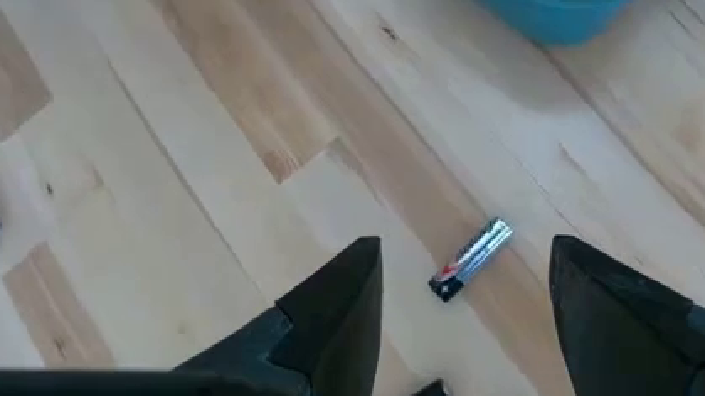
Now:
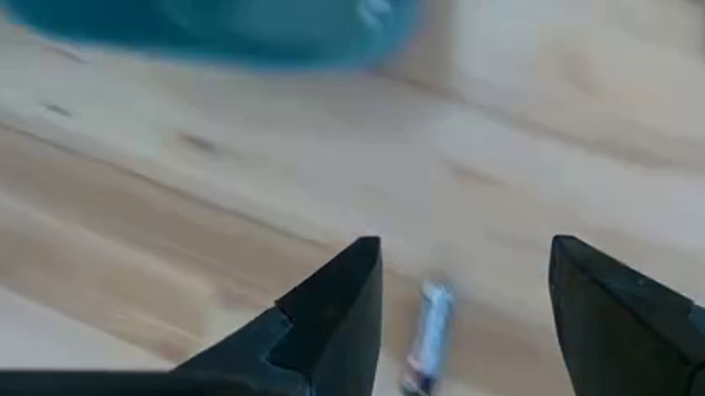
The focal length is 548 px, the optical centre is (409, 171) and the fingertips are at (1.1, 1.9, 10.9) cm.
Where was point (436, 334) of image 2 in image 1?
[483, 252]
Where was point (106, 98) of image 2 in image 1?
out of view
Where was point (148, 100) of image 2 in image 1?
out of view
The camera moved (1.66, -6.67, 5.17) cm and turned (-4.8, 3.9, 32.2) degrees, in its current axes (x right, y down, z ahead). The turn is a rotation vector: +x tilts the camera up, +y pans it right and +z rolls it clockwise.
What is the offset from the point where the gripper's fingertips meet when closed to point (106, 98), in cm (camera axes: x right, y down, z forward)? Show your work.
In image 1: out of view, so can't triangulate
Depth ≈ 25.6 cm
Right of the camera = (x - centre x) * depth / focal length = (106 - 409) * 25.6 / 548 = -14.2 cm
Down from the camera = (y - centre y) * depth / focal length = (98 - 171) * 25.6 / 548 = -3.4 cm
Offset = (right, down, depth) - fingertips = (-14.2, -3.4, 25.6) - (1.1, 1.9, 10.9) = (-15.3, -5.3, 14.7) cm
Between the fingers? no
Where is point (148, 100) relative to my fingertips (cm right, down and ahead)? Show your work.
In image 1: out of view, so can't triangulate
Depth ≈ 25.3 cm
Right of the camera = (x - centre x) * depth / focal length = (148 - 409) * 25.3 / 548 = -12.0 cm
Down from the camera = (y - centre y) * depth / focal length = (100 - 171) * 25.3 / 548 = -3.3 cm
Offset = (right, down, depth) - fingertips = (-12.0, -3.3, 25.3) - (1.1, 1.9, 10.9) = (-13.1, -5.2, 14.4) cm
Between the fingers? no
